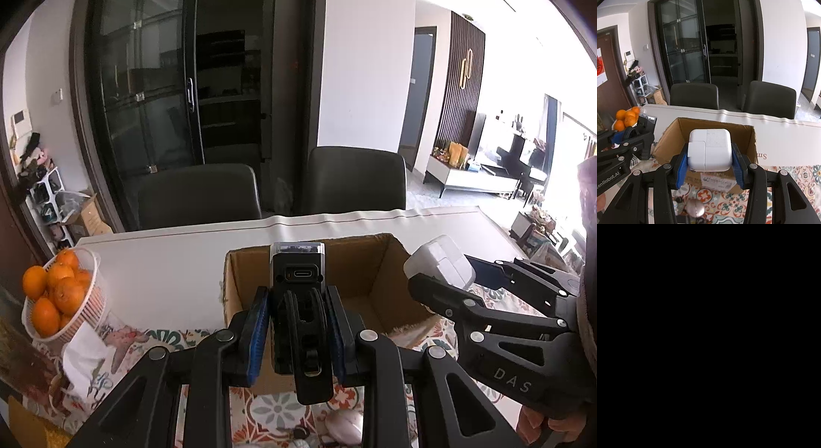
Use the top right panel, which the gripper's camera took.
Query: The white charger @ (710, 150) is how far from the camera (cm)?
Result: 9.6 centimetres or so.
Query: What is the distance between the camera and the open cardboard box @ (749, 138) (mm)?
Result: It's roughly 280 millimetres from the lens.
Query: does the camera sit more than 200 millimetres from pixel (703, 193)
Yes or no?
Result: yes
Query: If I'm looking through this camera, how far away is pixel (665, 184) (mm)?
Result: Around 52 millimetres.
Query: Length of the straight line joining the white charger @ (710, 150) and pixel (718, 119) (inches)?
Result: approx 17.7 inches
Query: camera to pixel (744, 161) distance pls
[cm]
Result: 7.7 centimetres.
